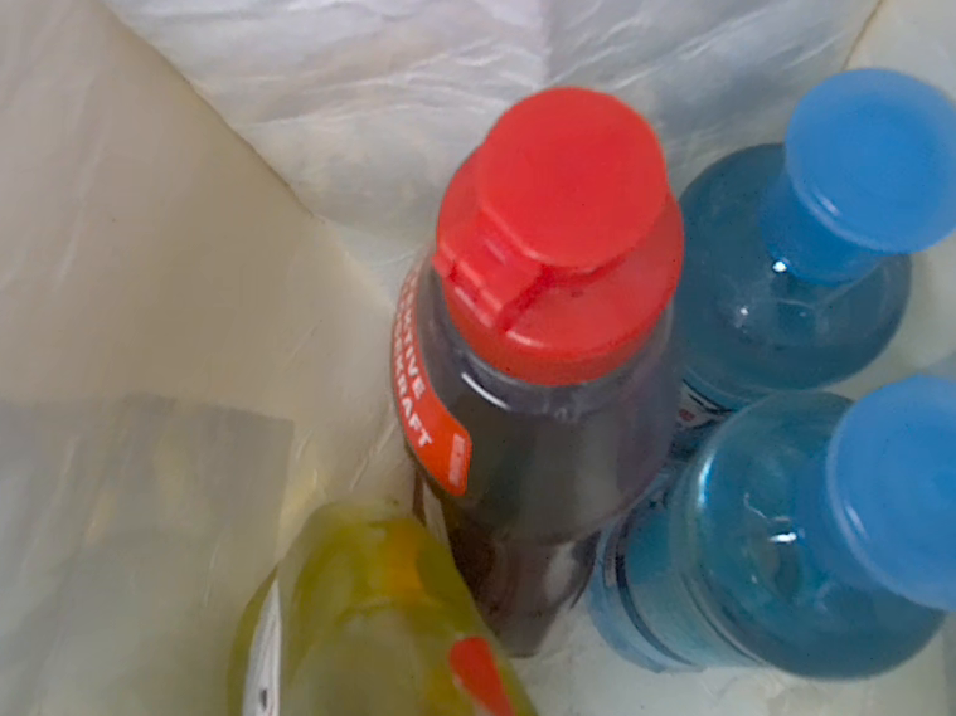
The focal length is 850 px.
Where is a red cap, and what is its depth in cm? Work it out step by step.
Position in the image: (561, 224)
Endpoints: (466, 161), (659, 317)
Size in pixels = sqrt((659 - 466)^2 + (317 - 161)^2) = 248 px
True size: about 2.9 cm
Depth = focal length * true size / size in pixels = 850 * 2.9 / 248 = 9.9 cm
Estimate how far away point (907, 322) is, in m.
0.18
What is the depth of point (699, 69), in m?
0.15
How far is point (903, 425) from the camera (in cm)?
12.8
